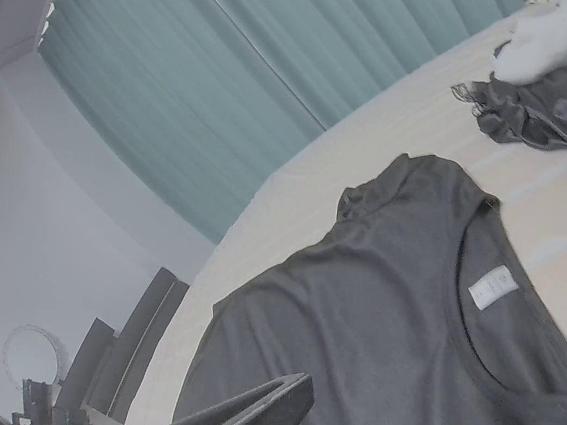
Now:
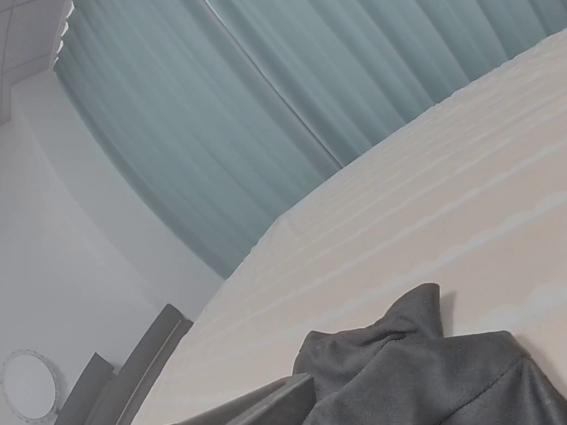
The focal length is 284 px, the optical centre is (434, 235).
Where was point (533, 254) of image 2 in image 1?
[448, 140]
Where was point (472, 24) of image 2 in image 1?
[438, 6]
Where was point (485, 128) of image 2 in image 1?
[439, 91]
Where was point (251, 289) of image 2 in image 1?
[271, 214]
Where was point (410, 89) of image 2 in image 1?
[385, 61]
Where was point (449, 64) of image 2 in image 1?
[419, 39]
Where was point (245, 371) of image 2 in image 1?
[292, 238]
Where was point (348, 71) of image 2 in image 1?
[332, 45]
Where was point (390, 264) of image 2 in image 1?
[384, 161]
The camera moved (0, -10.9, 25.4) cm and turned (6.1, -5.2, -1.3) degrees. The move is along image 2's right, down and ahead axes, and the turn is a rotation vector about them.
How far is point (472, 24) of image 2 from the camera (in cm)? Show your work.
Same point in image 1: (438, 6)
Lens distortion: too large to triangulate
Depth ≈ 102.7 cm
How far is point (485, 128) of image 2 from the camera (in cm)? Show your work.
Same point in image 1: (439, 91)
Lens distortion: too large to triangulate
Depth ≈ 42.1 cm
